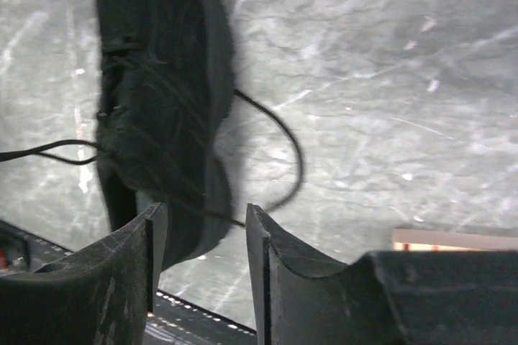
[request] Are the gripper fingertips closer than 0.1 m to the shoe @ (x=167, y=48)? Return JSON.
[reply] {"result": false}
